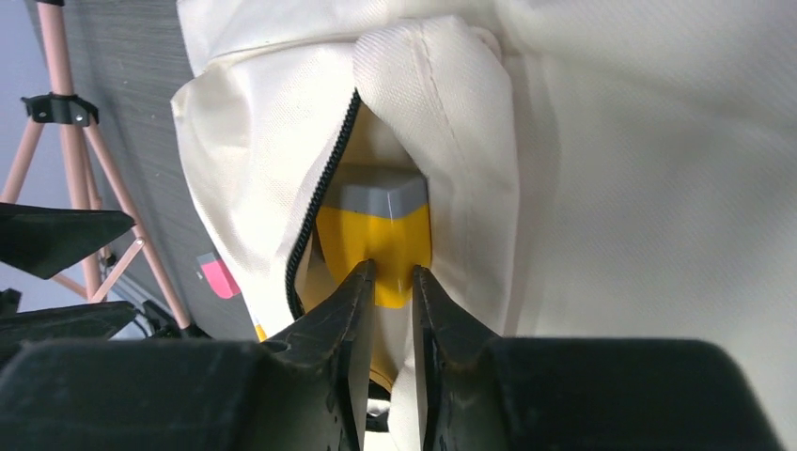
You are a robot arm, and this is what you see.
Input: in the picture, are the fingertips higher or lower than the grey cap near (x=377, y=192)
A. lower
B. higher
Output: A
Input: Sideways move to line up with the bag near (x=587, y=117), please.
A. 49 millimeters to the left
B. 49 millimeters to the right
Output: B
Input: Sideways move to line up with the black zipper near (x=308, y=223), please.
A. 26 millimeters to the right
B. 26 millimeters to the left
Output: B
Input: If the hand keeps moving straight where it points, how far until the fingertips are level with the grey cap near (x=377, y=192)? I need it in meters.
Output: 0.007 meters
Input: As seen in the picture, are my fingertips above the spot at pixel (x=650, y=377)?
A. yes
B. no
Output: A
